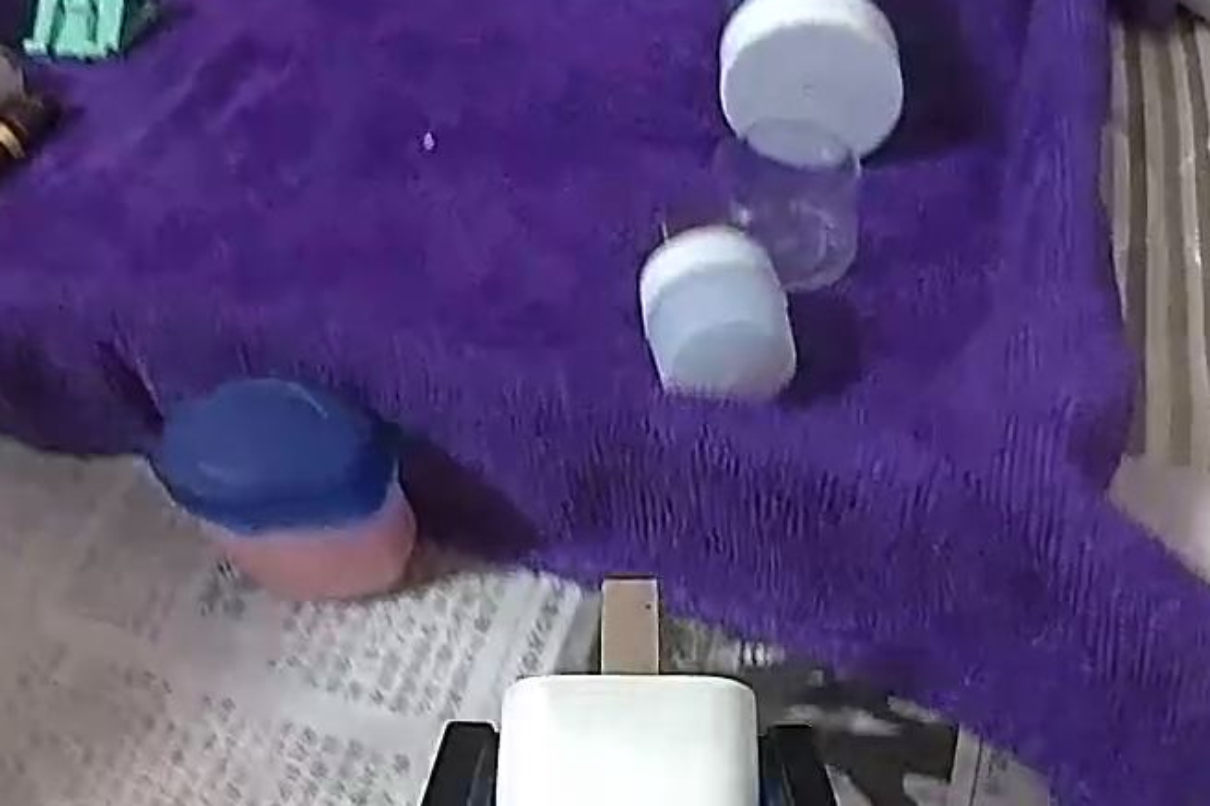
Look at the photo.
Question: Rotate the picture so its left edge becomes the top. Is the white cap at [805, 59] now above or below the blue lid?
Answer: below

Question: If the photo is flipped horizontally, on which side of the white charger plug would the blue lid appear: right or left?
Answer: right

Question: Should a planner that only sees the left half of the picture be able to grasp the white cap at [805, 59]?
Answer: no

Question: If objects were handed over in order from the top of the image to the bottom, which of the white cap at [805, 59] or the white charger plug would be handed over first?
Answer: the white cap

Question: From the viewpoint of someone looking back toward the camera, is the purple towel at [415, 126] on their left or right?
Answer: right

